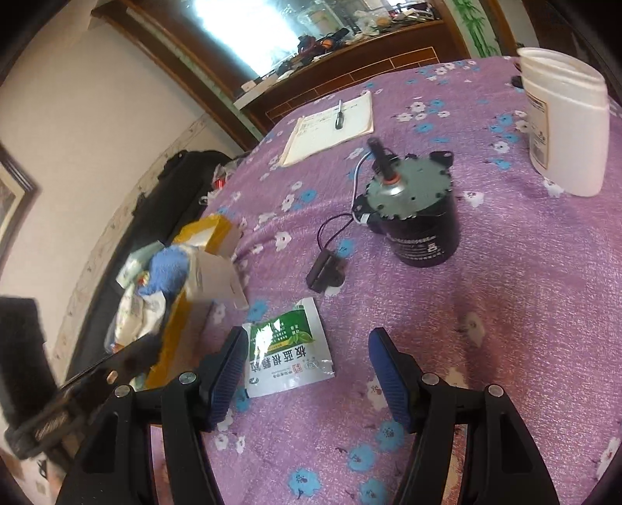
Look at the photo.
What distance is pixel (211, 403) from the camera at?
a: 10.6cm
b: 6.7cm
c: 16.8cm
-> b
Who's closer to the camera, pixel (146, 272) or pixel (412, 243)?
a: pixel (146, 272)
b: pixel (412, 243)
-> b
Does the camera see pixel (107, 249) from a shorter distance than pixel (353, 304)?
a: Yes
b: No
-> b
